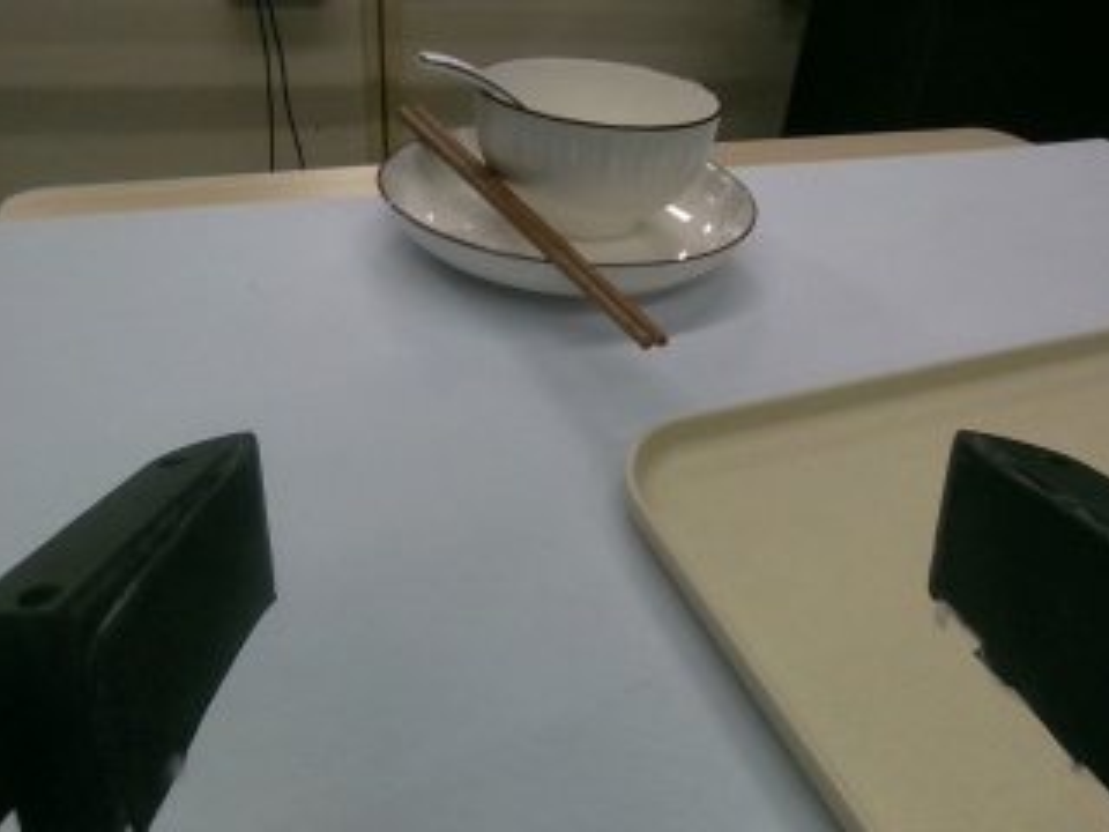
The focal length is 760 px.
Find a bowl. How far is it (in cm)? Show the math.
Location: (601, 147)
Opposite edges: (483, 149), (708, 149)
Apparent size = 708 − 483 = 225 px
True size ≈ 9.9 cm
Depth = focal length × true size / apparent size = 760 × 9.9 / 225 = 33.4 cm
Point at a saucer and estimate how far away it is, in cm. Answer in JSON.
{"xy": [421, 185], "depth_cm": 38.1}
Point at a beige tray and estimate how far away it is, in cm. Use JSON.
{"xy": [784, 490], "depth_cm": 24.1}
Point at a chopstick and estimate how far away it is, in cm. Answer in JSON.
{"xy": [431, 130], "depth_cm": 37.1}
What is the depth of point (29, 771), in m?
0.061
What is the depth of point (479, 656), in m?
0.191
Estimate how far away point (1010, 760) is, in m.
0.176
